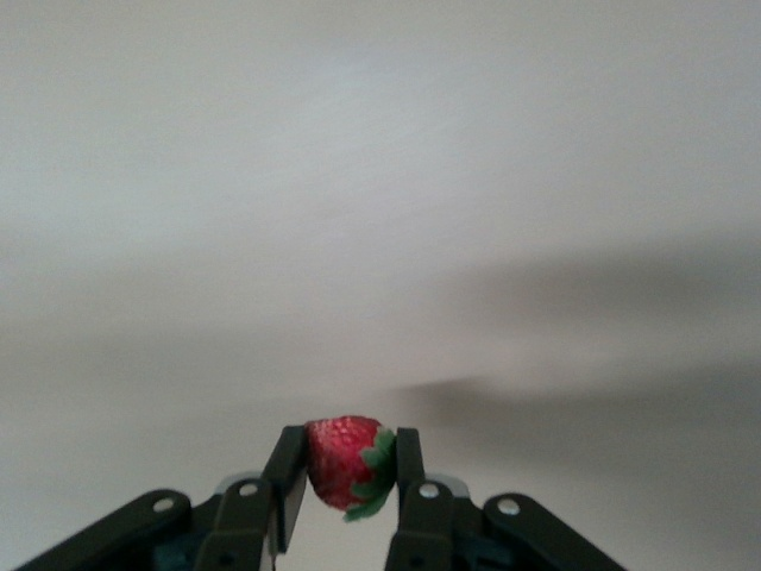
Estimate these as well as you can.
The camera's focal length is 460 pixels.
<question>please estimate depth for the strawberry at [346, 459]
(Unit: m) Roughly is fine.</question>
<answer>0.14 m</answer>
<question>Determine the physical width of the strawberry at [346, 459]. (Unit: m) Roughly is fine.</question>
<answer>0.03 m</answer>
